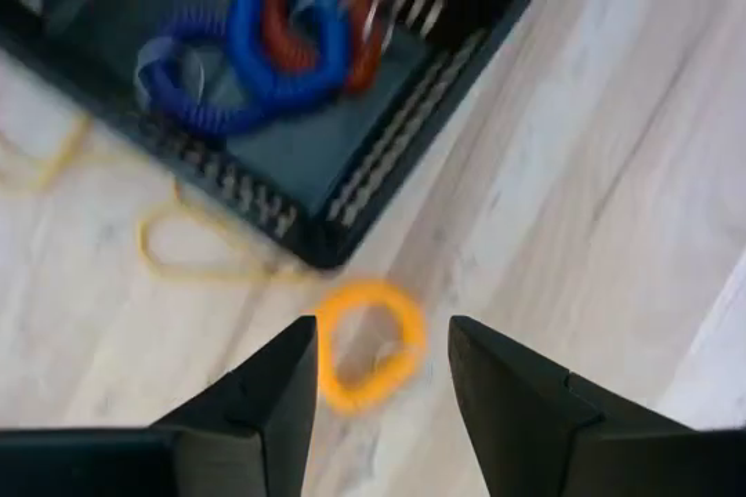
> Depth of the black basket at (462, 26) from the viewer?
15.5 cm
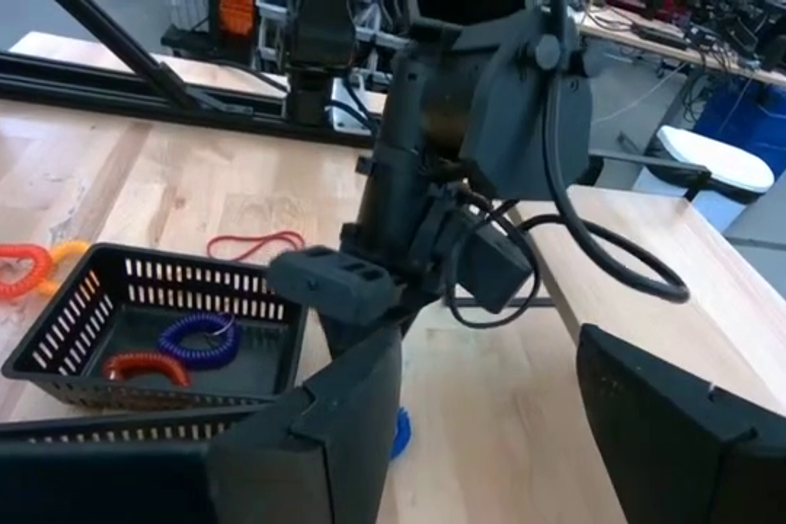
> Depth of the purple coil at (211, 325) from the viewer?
36.2 cm
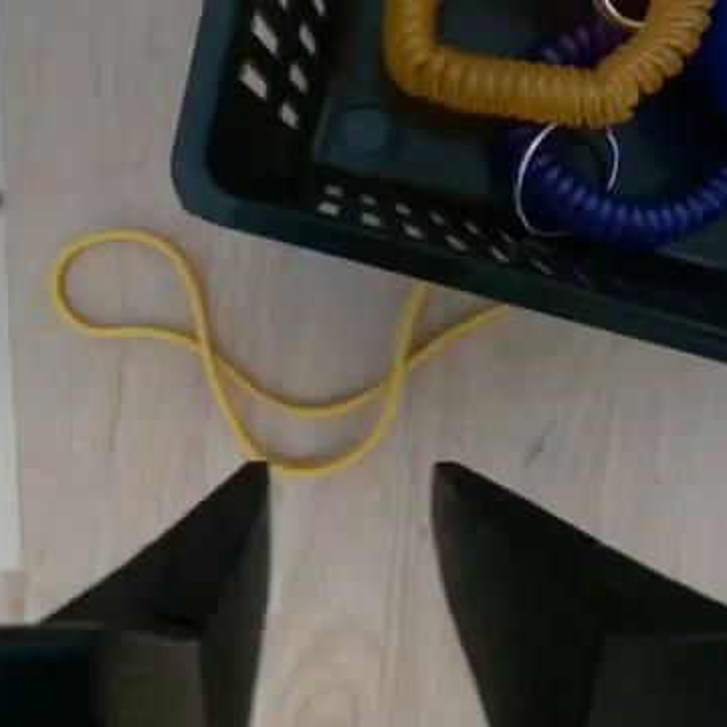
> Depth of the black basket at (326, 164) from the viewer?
13.6 cm
